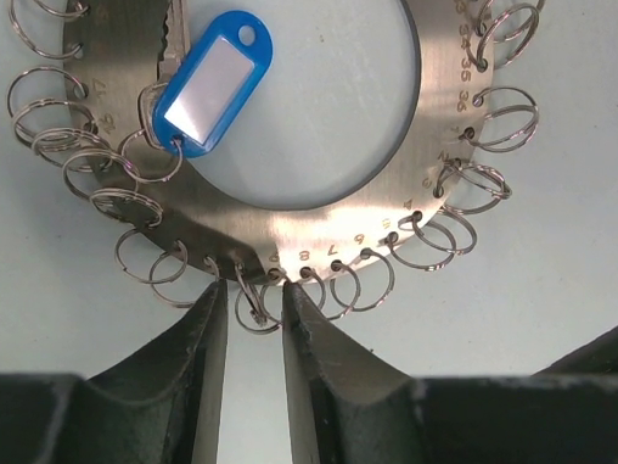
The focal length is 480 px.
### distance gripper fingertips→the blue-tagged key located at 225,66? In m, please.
0.073

